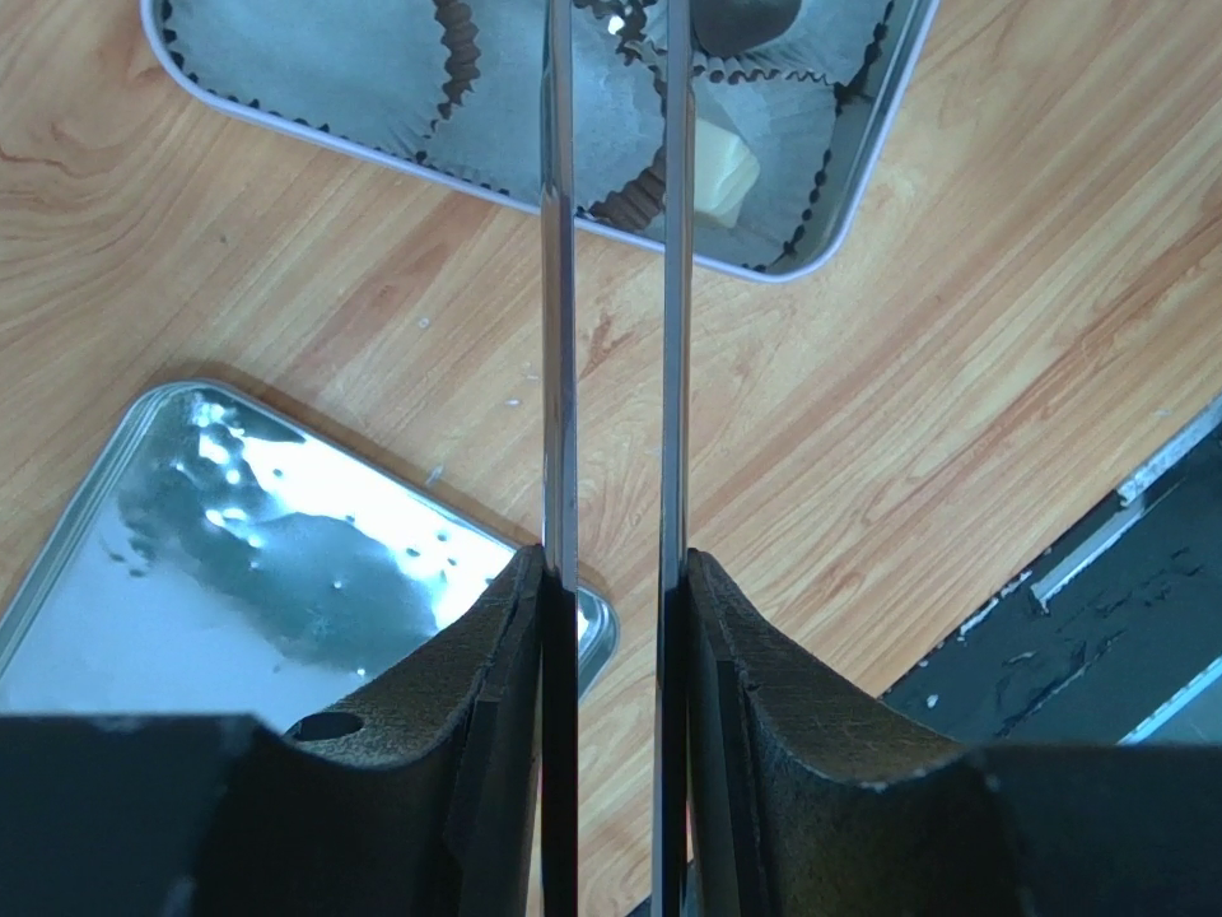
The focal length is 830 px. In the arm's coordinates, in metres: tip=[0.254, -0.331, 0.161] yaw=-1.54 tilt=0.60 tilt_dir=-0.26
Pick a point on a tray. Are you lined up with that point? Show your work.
Tray: at (250, 568)
Where the gripper would land, going straight down: (538, 392)
Gap right in the picture ≈ -0.103 m
Gap up in the picture ≈ -0.060 m
Picture right, in the arm's axes = (cos(yaw), sin(yaw)) = (cos(-1.54), sin(-1.54)) = (0.031, -1.000)
Picture up, in the arm's axes = (-sin(yaw), cos(yaw)) = (1.000, 0.031)
Move = gap right × picture right + gap up × picture up = -0.103 × (0.031, -1.000) + (-0.060) × (1.000, 0.031) = (-0.063, 0.101) m
Goal = tip + move = (0.254, -0.331) + (-0.063, 0.101) = (0.191, -0.230) m
Distance to move = √((-0.063)² + 0.101²) = 0.119 m
Lined up (within 0.02 m)? 0.119 ≥ 0.02, so no
